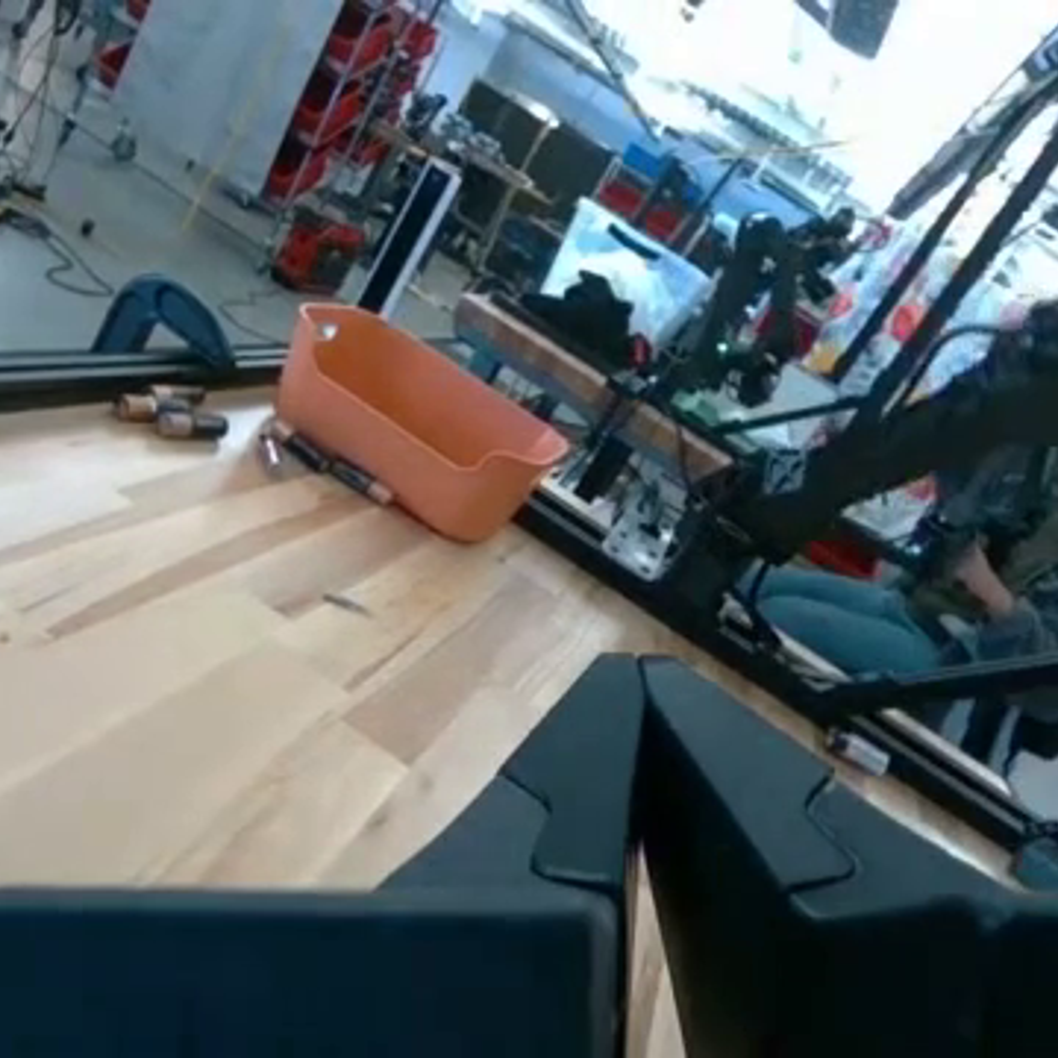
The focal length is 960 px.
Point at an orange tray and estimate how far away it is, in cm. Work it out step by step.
Position in the image: (445, 480)
Edges: (292, 340), (524, 500)
Span in the image = sqrt((524 - 292)^2 + (500 - 340)^2) = 282 px
Real span ≈ 19.4 cm
Distance from the camera = focal length * real span / span in the image = 960 * 19.4 / 282 = 66.0 cm
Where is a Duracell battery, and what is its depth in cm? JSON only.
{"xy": [183, 424], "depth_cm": 56.7}
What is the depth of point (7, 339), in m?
2.70
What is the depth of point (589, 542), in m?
0.77
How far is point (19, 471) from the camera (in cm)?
43.9
